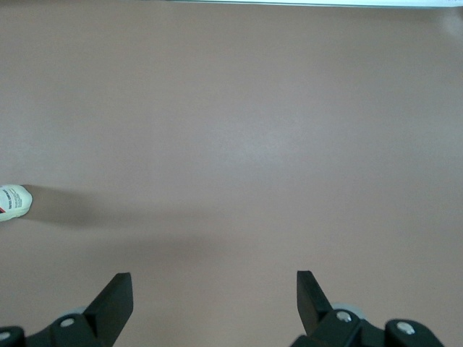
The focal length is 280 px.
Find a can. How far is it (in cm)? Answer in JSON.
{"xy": [14, 202], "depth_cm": 54.7}
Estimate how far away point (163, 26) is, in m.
0.615
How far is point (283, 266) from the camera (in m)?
0.638
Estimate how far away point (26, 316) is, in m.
0.608
